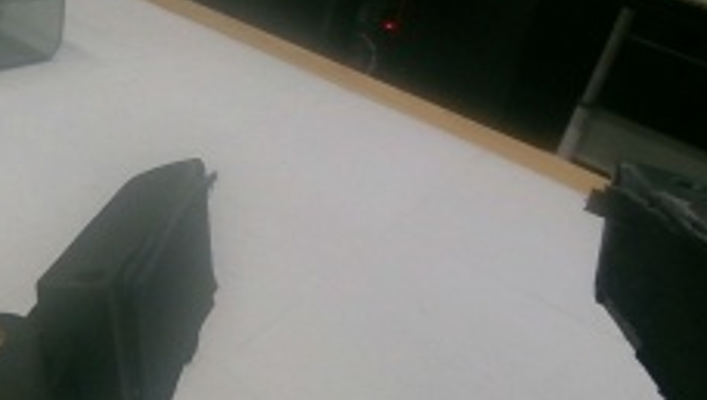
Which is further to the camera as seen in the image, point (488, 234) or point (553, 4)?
point (553, 4)

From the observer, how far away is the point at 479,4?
181.5cm

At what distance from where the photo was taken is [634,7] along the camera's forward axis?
3.640 feet

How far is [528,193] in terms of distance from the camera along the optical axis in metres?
0.442

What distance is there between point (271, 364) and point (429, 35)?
6.119 feet

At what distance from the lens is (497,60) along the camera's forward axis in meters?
1.765

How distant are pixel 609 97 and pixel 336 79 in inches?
49.02

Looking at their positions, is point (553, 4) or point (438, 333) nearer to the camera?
point (438, 333)

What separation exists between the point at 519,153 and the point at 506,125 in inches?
50.48

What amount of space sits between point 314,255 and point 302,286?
0.086 feet

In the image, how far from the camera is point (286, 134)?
1.426 ft

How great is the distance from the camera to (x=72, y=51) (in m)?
0.472

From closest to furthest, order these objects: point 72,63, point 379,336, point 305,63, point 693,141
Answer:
point 379,336
point 72,63
point 305,63
point 693,141

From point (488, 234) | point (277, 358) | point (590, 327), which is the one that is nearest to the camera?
point (277, 358)

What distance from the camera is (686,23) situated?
3.553 ft

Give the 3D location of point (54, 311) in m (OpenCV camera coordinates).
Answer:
(-0.030, 0.011, 0.067)

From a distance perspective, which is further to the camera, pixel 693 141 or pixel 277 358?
pixel 693 141

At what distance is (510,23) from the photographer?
5.633 feet

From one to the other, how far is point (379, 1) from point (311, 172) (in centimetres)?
182.0

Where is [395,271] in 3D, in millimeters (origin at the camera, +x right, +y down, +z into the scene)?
(20, 35, 331)

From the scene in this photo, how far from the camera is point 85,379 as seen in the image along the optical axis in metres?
0.070

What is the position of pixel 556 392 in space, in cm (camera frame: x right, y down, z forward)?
(8.4, 8.0, 28.0)
